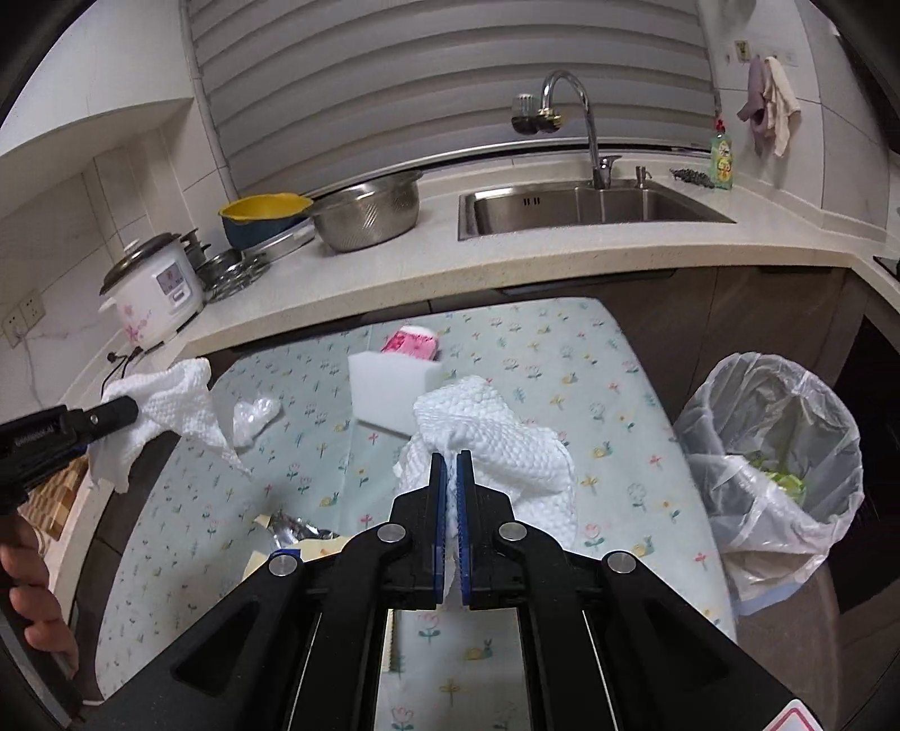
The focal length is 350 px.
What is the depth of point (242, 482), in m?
0.347
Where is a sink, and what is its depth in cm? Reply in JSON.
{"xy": [597, 206], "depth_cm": 80.7}
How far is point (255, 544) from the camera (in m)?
0.278
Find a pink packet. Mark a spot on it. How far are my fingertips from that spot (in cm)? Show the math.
Where the fingertips would meet: at (454, 474), depth ≈ 12.9 cm
Pink packet: at (411, 342), depth ≈ 40.3 cm
Forward = object depth − fingertip depth = 40.3 − 12.9 = 27.4 cm
Right of the fingertips ≈ -4.8 cm
Down from the fingertips ≈ -7.8 cm
Distance = √(forward² + right² + down²) = √(27.4² + (-4.8)² + (-7.8)²) = 28.9 cm
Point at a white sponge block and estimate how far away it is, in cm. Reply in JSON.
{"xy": [394, 388], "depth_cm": 32.5}
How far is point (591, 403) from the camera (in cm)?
32.4
